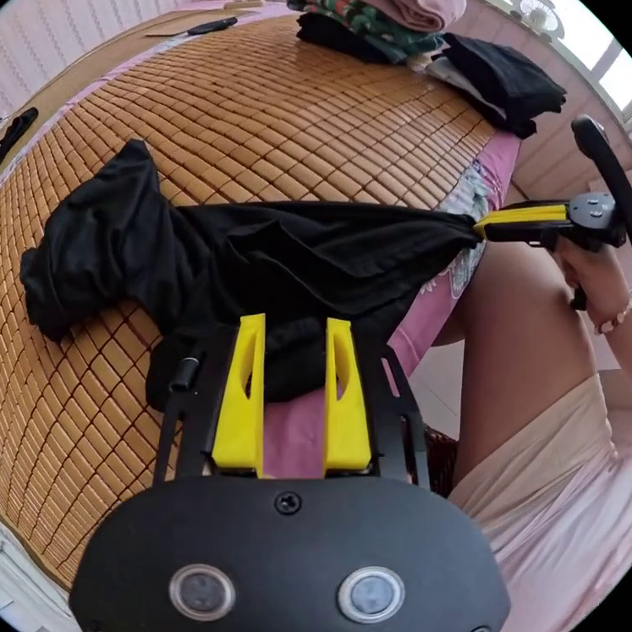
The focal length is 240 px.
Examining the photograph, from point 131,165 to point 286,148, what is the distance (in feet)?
0.740

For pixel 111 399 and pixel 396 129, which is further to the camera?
pixel 396 129

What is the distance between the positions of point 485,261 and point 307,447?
381 millimetres

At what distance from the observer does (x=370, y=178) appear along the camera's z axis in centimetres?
29.8

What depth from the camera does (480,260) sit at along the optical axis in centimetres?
34.0

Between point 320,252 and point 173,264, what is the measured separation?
156 millimetres

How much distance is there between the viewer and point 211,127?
293 millimetres

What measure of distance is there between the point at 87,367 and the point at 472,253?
56.0 centimetres

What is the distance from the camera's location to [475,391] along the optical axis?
11.74 inches

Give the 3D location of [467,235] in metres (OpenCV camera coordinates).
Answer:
(0.215, -0.112, 0.289)

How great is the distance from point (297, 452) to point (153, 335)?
0.203m

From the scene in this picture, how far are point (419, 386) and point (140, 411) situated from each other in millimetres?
956

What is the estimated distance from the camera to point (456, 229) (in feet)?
0.954

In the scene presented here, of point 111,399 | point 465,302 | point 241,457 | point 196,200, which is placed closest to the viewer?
point 241,457

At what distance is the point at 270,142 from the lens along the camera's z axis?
0.292 meters

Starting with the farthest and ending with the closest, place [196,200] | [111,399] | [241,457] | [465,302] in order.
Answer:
[465,302]
[196,200]
[111,399]
[241,457]

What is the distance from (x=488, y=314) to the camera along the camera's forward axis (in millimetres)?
306

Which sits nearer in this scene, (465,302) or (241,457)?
(241,457)

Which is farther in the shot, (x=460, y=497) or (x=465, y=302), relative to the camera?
(x=465, y=302)

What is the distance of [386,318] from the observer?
0.847 ft

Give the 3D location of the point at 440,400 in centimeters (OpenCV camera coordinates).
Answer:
(54.1, 36.0, 92.0)

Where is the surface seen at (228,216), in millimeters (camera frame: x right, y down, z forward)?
(-97, -114, 245)

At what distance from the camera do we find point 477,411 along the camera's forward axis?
282mm
